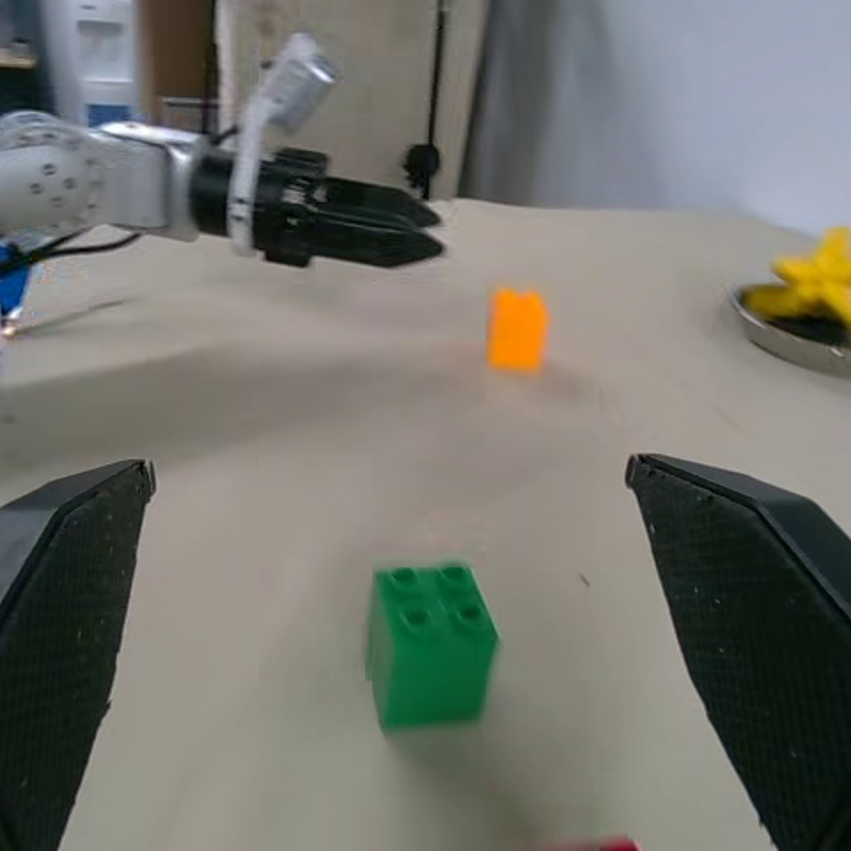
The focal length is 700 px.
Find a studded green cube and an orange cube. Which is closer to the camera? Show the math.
Studded green cube: at (433, 637), depth ≈ 20.1 cm
Orange cube: at (520, 318), depth ≈ 41.9 cm
Comparison: 20.1 < 41.9
Closer: studded green cube
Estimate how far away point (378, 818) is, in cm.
19.2
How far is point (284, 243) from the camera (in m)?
0.384
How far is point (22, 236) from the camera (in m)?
0.379
